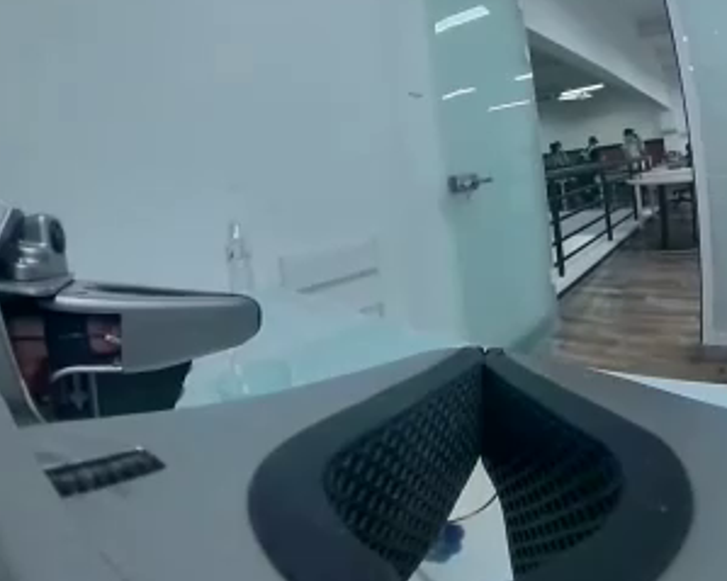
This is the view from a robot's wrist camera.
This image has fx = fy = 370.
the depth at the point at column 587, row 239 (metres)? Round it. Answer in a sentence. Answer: The range from the camera to the point at column 587, row 239 is 3.2 m.
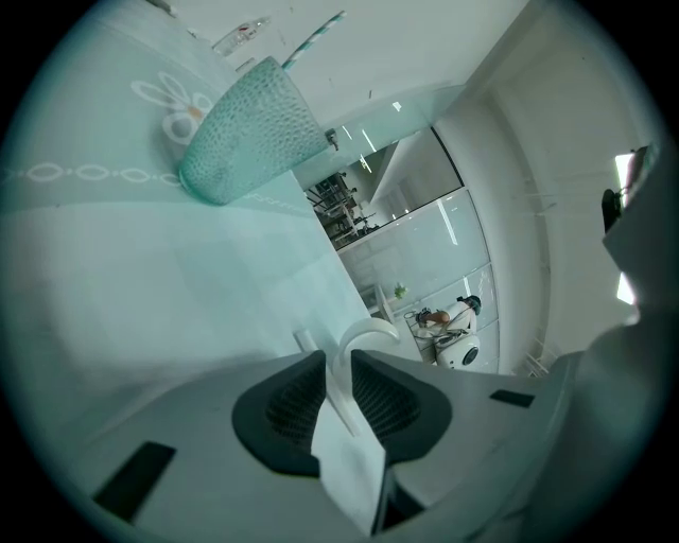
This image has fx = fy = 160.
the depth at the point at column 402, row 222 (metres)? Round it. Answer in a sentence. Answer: The range from the camera to the point at column 402, row 222 is 1.8 m.
